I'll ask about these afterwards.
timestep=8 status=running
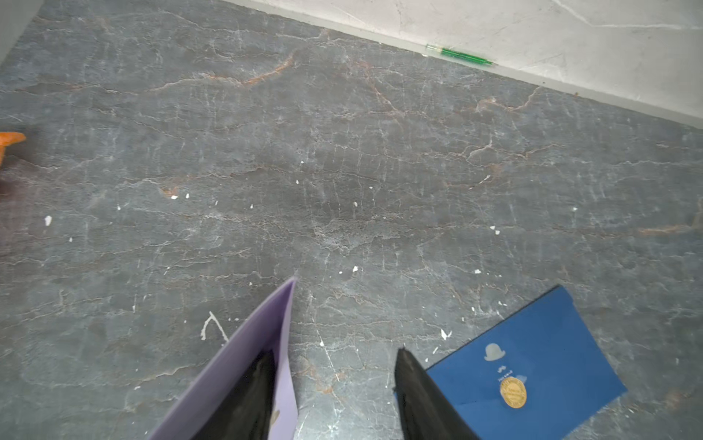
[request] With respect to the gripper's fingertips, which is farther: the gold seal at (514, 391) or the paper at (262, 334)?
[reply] The gold seal
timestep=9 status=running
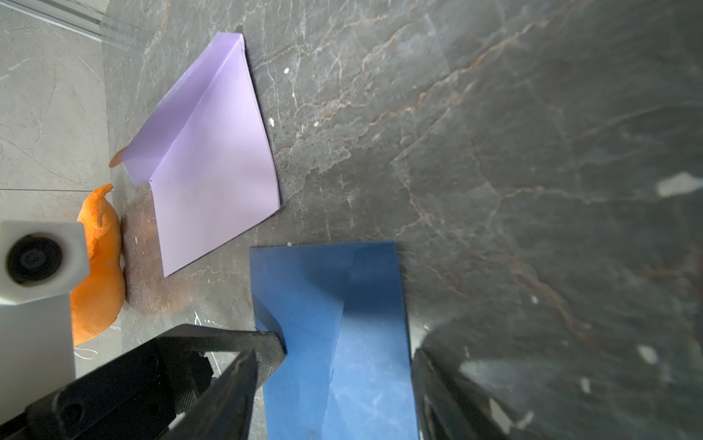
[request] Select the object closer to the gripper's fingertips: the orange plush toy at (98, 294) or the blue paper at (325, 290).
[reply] The blue paper
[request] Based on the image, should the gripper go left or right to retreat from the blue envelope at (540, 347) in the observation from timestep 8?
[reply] Left
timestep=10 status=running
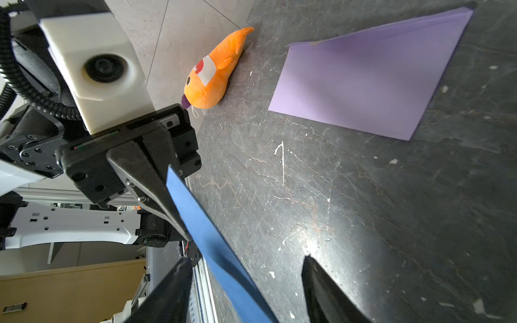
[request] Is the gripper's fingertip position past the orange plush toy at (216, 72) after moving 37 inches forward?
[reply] Yes
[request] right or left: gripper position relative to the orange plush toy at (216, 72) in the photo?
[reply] Right
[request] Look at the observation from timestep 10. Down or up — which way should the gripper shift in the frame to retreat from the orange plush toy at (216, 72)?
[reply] Down
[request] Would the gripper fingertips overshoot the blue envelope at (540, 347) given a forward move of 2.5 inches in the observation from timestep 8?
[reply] No
